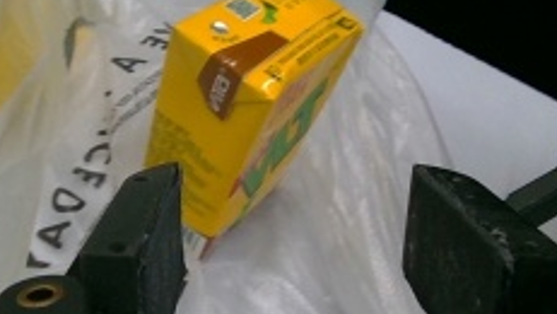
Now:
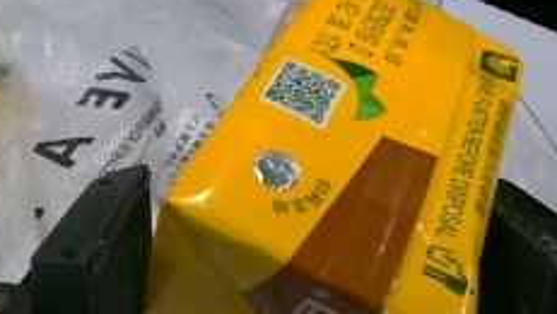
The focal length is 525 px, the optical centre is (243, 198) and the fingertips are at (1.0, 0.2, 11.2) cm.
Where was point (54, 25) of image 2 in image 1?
out of view
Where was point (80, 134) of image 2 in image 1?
[140, 58]
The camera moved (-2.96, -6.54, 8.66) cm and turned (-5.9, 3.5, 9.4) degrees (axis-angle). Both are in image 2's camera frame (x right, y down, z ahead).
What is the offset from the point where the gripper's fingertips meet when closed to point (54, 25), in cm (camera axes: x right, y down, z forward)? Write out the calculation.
In image 1: out of view, so can't triangulate
Estimated depth ≈ 18.1 cm
Right of the camera = (x - centre x) × depth / focal length = (54 - 243) × 18.1 / 525 = -6.5 cm
Down from the camera = (y - centre y) × depth / focal length = (25 - 198) × 18.1 / 525 = -6.0 cm
From the fingertips = (right, down, depth) - fingertips = (-6.5, -6.0, 18.1) - (1.0, 0.2, 11.2) = (-7.5, -6.2, 6.9) cm
Would the fingertips close on that exact spot? no
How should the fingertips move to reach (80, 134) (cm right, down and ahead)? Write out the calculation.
In image 1: (140, 58)
Lens distortion: small
Without the rotation = (140, 58) rotated by (5.9, -3.5, -9.4) degrees = (75, 18)
Shift in y = 18 - 134 = -116 px
Pixels from centre = 18 - 198 = -180 px
Depth = (focal length × move down - pixels from centre × move ahead) / shift = (525 × (-6.54) - (-180) × 8.66) / (-116) = (-3433.5 - (-1558.8)) / (-116) = -1874.7 / (-116) = 16.2 cm
Right of the camera = (x - centre x) × depth / focal length = (80 - 243) × 16.2 / 525 = -5.0 cm
Down from the camera = (y - centre y) × depth / focal length = (134 - 198) × 16.2 / 525 = -2.0 cm
From the fingertips = (right, down, depth) - fingertips = (-5.0, -2.0, 16.2) - (1.0, 0.2, 11.2) = (-6.0, -2.2, 5.0) cm
Would the fingertips close on that exact spot? no
